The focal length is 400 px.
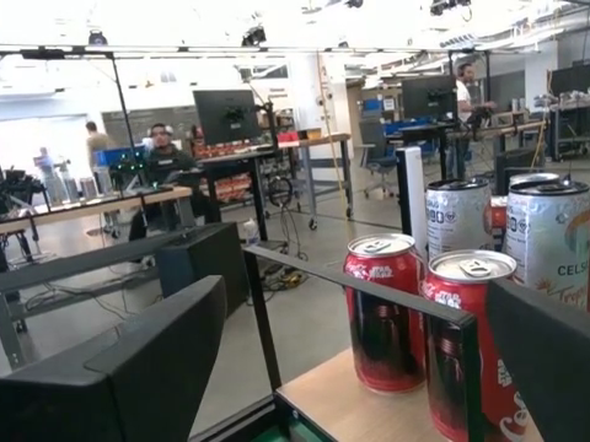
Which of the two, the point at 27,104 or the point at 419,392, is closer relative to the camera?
the point at 419,392

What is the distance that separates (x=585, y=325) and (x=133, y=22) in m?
4.476

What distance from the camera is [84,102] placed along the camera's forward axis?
13.167 ft

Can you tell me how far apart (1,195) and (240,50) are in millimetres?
2858

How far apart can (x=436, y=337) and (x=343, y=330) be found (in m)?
1.922

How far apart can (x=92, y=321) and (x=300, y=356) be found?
161.9 cm

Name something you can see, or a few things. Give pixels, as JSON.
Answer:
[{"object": "table", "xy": [108, 219]}]

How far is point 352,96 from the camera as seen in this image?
4527 mm

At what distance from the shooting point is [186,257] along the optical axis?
236.5cm

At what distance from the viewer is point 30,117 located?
382.7 cm

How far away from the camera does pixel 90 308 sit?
2.948 meters

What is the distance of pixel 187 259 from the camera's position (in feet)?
7.750

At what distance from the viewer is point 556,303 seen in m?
0.082

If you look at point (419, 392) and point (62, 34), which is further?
point (62, 34)

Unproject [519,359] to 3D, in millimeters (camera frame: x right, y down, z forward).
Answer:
(51, 32, 87)

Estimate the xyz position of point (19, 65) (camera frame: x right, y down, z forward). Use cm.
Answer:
(-247.4, -139.9, 373.0)

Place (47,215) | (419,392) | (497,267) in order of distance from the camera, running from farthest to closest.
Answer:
(47,215) > (419,392) > (497,267)

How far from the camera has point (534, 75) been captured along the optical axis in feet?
13.195
